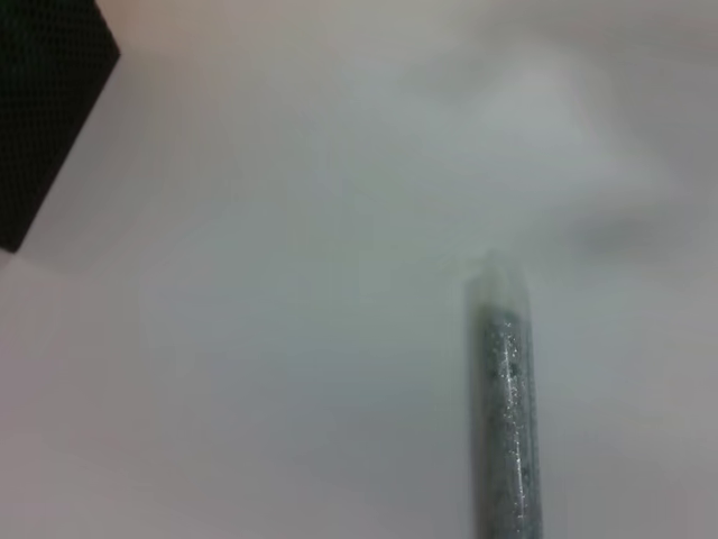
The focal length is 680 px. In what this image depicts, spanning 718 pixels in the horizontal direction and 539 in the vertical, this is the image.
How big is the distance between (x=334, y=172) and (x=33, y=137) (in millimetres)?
83

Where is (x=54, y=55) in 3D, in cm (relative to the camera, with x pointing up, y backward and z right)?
(5.6, -17.8, -7.7)

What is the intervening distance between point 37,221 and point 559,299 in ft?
0.505

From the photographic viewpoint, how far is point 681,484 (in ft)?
0.631

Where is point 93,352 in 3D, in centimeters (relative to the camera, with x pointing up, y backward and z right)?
(-2.2, -19.3, -7.2)

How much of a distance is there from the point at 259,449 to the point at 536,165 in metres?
0.118

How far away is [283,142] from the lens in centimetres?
20.9

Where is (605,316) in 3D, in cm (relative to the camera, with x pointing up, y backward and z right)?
(-1.3, -20.2, 7.4)

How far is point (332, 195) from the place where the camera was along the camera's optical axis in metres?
0.206

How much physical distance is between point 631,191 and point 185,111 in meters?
0.138

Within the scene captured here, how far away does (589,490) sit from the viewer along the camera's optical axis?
0.626 feet

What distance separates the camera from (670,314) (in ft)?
0.665

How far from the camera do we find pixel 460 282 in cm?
20.2

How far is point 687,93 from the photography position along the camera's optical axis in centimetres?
21.8

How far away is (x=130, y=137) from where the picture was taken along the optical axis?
0.680 ft

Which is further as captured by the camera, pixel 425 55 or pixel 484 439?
pixel 425 55

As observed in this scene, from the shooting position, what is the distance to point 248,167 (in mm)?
207

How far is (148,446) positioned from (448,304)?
0.093m

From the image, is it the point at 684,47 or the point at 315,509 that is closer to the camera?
the point at 315,509

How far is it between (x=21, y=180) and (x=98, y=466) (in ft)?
0.262
